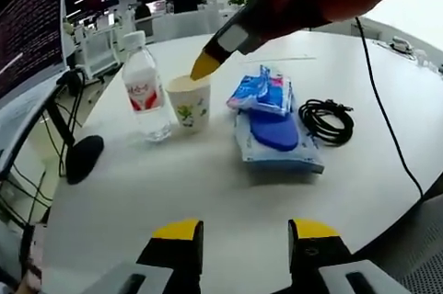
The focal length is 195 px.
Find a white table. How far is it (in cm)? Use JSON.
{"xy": [222, 193], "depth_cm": 22.7}
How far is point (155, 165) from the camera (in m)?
0.261
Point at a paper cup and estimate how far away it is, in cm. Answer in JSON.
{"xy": [188, 100], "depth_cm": 27.1}
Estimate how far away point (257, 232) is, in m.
0.188
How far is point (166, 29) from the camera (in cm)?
98.7
